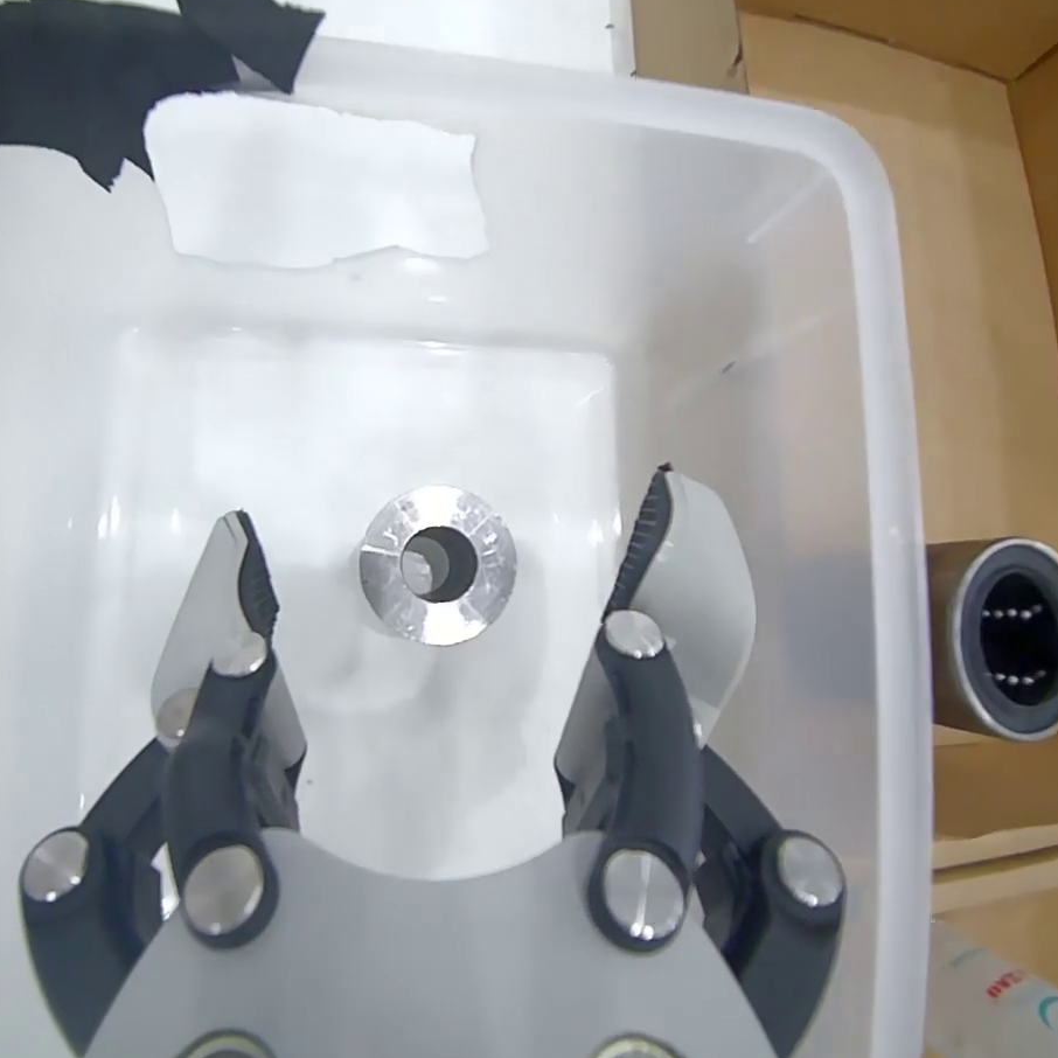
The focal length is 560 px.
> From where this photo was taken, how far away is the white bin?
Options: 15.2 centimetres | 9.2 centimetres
15.2 centimetres
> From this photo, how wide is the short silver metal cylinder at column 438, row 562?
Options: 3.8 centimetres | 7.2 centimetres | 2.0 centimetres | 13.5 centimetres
3.8 centimetres
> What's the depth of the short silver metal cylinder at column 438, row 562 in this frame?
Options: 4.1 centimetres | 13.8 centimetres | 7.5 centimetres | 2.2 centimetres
13.8 centimetres
